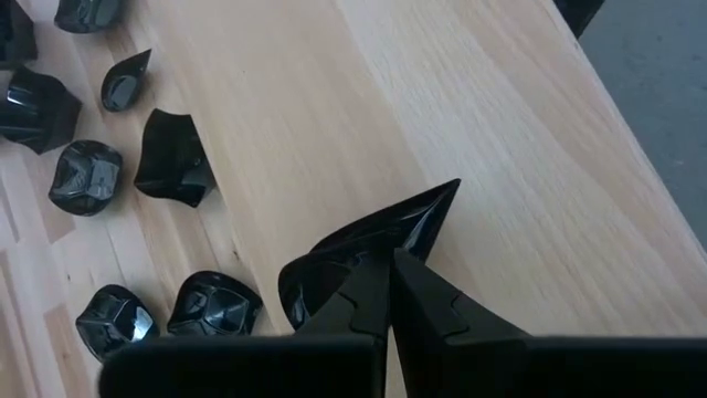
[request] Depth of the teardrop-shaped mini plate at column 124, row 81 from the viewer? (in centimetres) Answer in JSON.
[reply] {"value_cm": 39.7}
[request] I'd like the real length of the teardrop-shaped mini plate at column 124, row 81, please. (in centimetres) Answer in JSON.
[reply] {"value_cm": 6.3}
